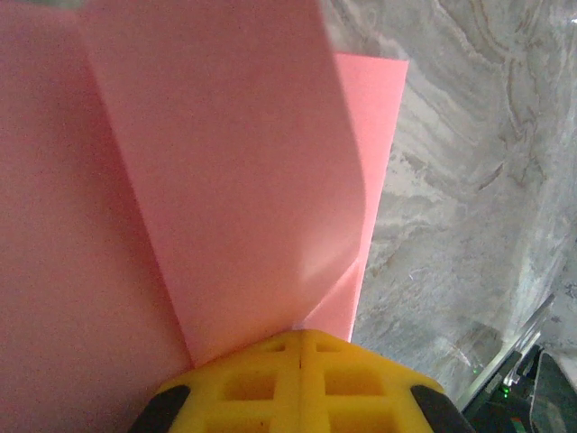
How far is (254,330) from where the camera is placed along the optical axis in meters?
0.077

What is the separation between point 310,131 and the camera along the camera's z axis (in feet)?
0.222

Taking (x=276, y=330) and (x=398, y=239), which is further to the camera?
(x=398, y=239)

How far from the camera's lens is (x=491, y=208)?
0.571ft

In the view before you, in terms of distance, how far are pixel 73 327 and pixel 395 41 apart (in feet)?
0.274

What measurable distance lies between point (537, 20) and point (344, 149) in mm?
116

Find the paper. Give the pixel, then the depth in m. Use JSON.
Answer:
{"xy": [226, 180], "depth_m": 0.059}

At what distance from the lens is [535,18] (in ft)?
0.427

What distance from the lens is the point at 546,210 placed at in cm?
27.5

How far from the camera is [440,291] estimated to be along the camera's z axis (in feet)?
0.537

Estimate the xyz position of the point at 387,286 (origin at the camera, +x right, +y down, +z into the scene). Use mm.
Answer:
(32, 24, 121)

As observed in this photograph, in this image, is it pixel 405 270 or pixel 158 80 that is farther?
pixel 405 270

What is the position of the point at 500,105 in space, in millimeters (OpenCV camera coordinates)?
(81, -43, 136)

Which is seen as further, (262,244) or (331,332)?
(331,332)

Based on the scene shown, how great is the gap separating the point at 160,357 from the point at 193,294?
0.55 inches

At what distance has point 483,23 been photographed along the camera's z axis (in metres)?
0.105

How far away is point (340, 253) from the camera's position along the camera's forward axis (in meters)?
0.089
